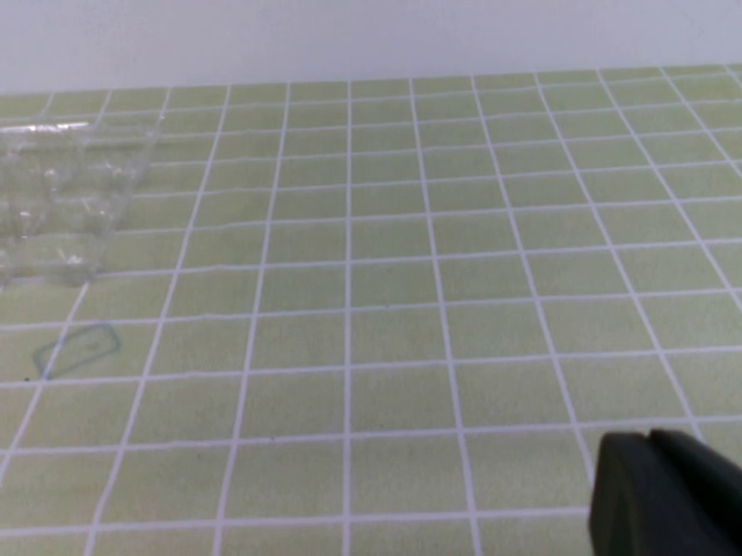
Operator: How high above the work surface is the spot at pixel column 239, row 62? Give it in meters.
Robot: 0.016 m.
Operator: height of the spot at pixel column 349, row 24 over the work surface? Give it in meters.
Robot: 0.043 m.
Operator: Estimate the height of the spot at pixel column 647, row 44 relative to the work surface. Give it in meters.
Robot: 0.019 m.
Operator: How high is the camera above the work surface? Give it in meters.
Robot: 0.246 m.
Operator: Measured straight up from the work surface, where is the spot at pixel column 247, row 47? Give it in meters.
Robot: 0.027 m.
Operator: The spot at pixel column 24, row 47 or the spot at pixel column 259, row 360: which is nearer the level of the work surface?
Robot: The spot at pixel column 259, row 360.
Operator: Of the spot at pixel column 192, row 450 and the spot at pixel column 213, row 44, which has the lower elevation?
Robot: The spot at pixel column 192, row 450.
